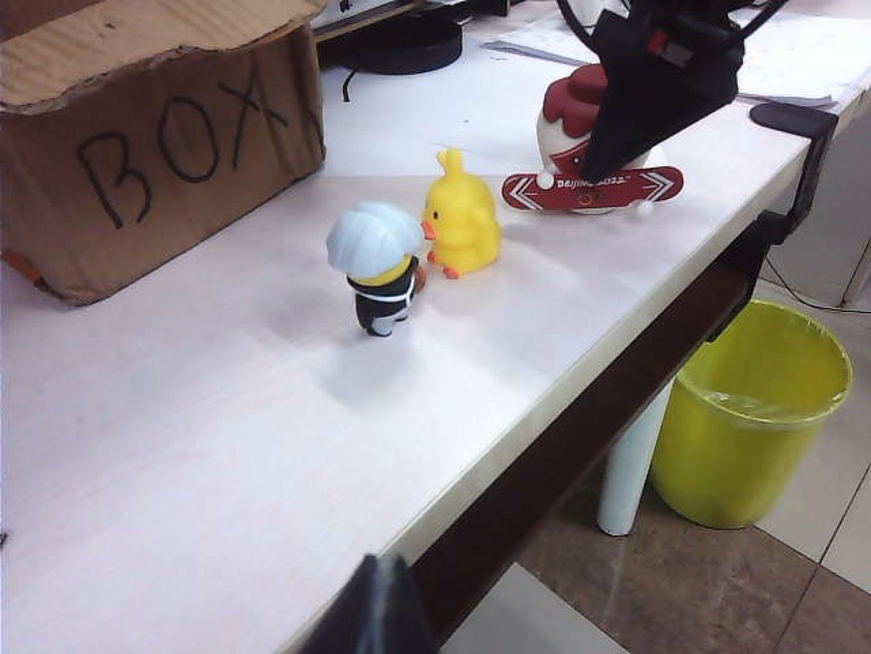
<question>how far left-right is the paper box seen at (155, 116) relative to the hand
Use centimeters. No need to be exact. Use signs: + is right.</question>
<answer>-13</answer>
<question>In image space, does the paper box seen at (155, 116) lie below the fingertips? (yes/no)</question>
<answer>no</answer>
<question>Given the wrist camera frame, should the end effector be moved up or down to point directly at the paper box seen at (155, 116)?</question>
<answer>up</answer>
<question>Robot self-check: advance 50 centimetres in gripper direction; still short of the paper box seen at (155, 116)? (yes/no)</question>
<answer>no</answer>
